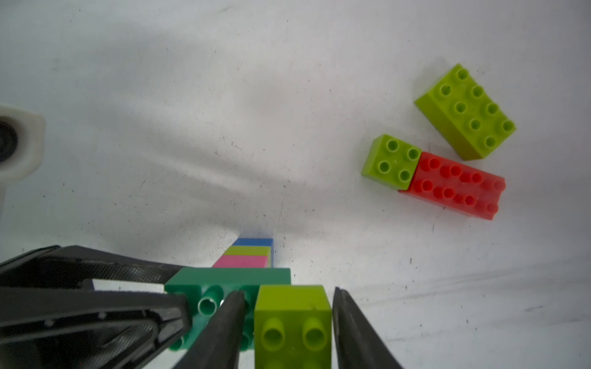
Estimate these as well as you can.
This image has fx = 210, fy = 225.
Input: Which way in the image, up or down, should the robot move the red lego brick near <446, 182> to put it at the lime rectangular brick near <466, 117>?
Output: up
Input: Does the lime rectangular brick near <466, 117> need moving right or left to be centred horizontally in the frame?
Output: left
